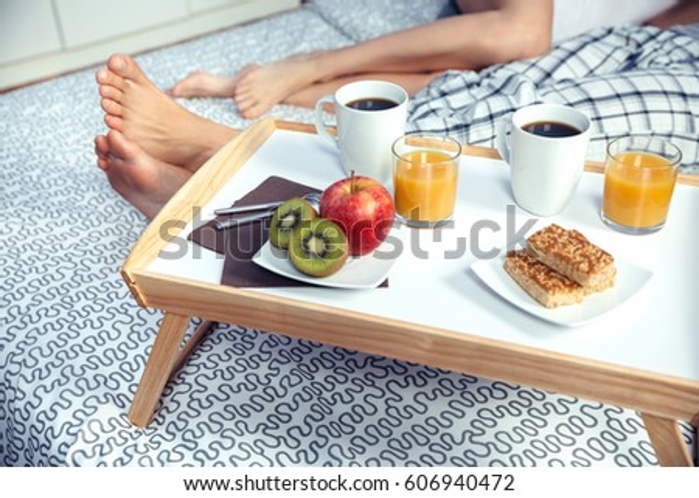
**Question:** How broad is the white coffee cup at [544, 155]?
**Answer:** About 111 mm

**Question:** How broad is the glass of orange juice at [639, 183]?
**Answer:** About 69 mm

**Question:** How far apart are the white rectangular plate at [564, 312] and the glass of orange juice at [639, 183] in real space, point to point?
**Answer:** About 176 mm

